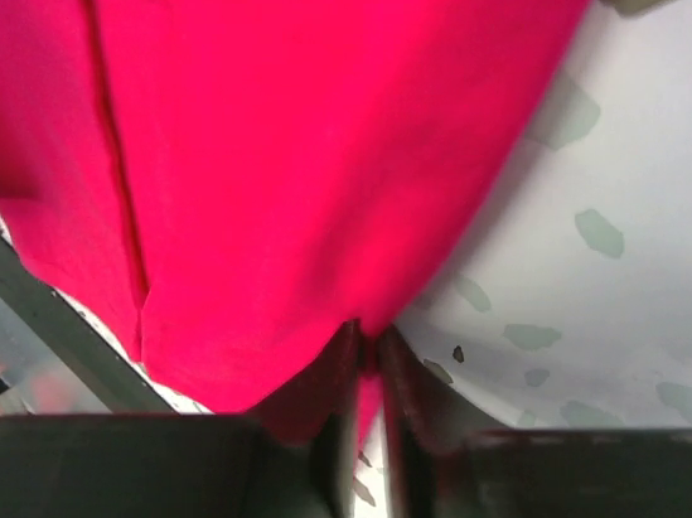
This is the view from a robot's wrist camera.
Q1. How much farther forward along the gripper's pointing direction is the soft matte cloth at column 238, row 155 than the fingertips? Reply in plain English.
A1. Still 34 mm.

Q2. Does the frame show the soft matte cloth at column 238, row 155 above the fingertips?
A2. Yes.

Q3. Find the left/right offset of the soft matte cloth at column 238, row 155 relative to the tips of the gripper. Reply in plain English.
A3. That's 37 mm to the left.

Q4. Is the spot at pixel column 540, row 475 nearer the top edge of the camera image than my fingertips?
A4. No.

